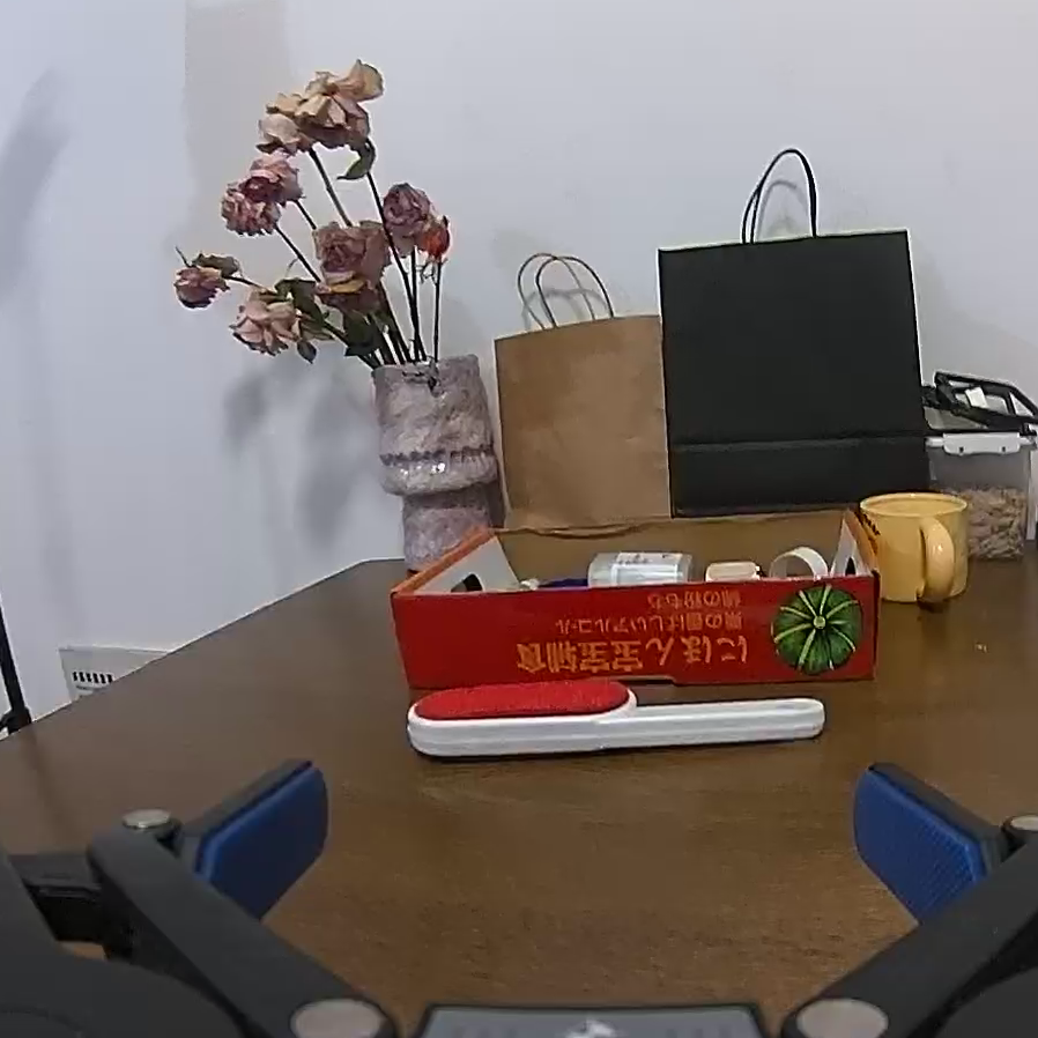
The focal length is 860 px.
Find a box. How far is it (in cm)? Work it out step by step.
Location: (466, 623)
Endpoints: (394, 623), (877, 592)
Apparent size = √((877 − 394)² + (623 − 592)²) = 484 px
True size ≈ 32.6 cm
Depth = focal length × true size ÷ apparent size = 860 × 32.6 ÷ 484 = 57.9 cm
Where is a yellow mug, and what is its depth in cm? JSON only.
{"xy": [922, 529], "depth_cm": 66.3}
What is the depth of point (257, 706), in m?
0.598
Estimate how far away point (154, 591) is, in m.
1.287
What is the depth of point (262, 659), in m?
0.711
